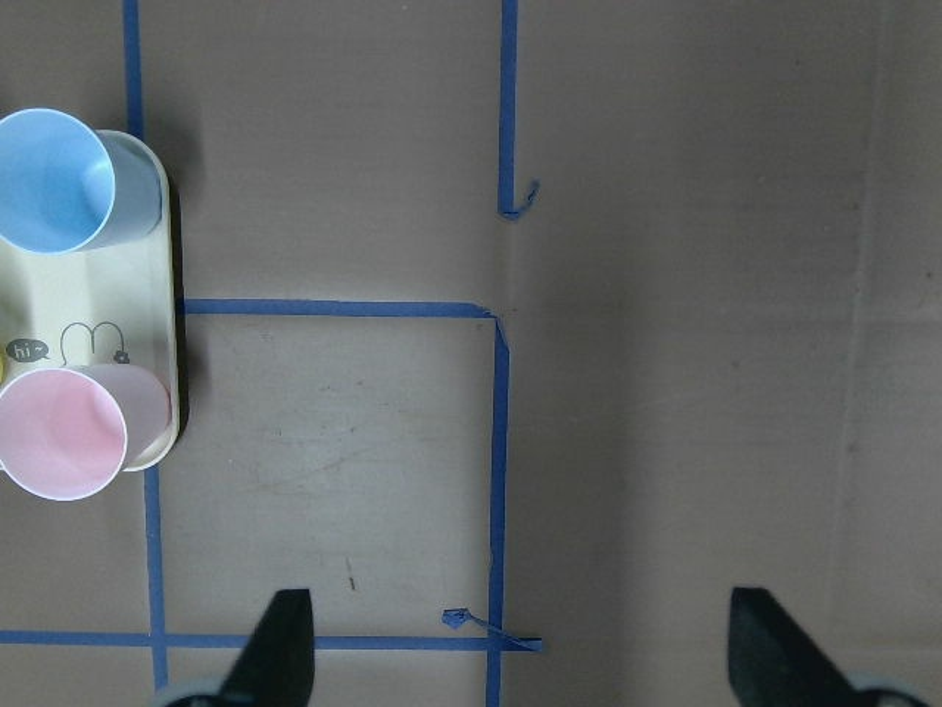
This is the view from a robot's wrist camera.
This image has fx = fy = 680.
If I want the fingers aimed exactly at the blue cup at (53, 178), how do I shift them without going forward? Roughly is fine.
left by 274 mm; up by 137 mm
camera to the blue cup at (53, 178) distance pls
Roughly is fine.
about 419 mm
